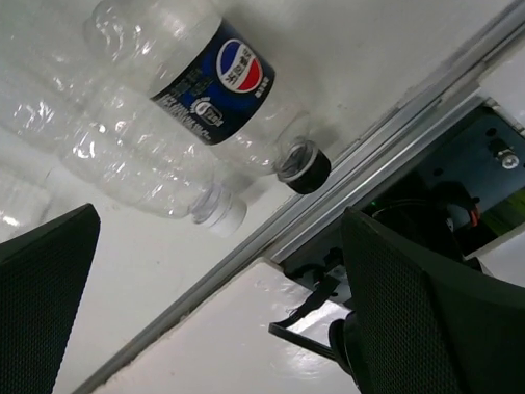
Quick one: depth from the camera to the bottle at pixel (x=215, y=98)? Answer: The depth is 19.7 centimetres.
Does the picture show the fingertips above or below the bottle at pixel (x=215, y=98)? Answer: In the picture, the fingertips are below the bottle at pixel (x=215, y=98).
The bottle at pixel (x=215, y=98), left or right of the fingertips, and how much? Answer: Estimate: 0.4 centimetres to the left.
